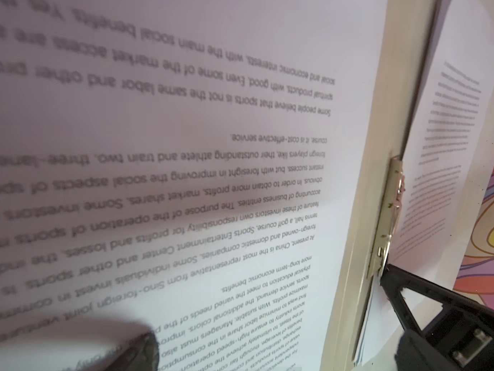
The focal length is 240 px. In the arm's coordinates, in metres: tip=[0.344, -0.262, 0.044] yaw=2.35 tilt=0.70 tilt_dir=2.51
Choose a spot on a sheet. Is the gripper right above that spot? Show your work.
Sheet: pixel (147, 135)
Going straight down, the gripper lands at: (230, 306)
Offset right in the picture ≈ -0.025 m
Offset up in the picture ≈ 0.075 m
Picture right, in the arm's axes = (cos(yaw), sin(yaw)) = (cos(2.35), sin(2.35)) = (-0.703, 0.711)
Picture up, in the arm's axes = (-sin(yaw), cos(yaw)) = (-0.711, -0.703)
Move = offset right × picture right + offset up × picture up = -0.025 × (-0.703, 0.711) + 0.075 × (-0.711, -0.703) = (-0.036, -0.070) m
Target = tip + move = (0.344, -0.262) + (-0.036, -0.070) = (0.308, -0.332) m
Length of the move = √((-0.036)² + (-0.070)²) = 0.079 m
Lined up (within 0.02 m)? 0.079 ≥ 0.02, so no
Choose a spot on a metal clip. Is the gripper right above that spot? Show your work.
Metal clip: pixel (391, 206)
Going straight down, the gripper lands at: (230, 306)
Offset right in the picture ≈ 0.138 m
Offset up in the picture ≈ 0.019 m
Picture right, in the arm's axes = (cos(yaw), sin(yaw)) = (cos(2.35), sin(2.35)) = (-0.703, 0.711)
Picture up, in the arm's axes = (-sin(yaw), cos(yaw)) = (-0.711, -0.703)
Move = offset right × picture right + offset up × picture up = 0.138 × (-0.703, 0.711) + 0.019 × (-0.711, -0.703) = (-0.111, 0.085) m
Target = tip + move = (0.344, -0.262) + (-0.111, 0.085) = (0.233, -0.177) m
Length of the move = √((-0.111)² + 0.085²) = 0.140 m
Lined up (within 0.02 m)? 0.140 ≥ 0.02, so no
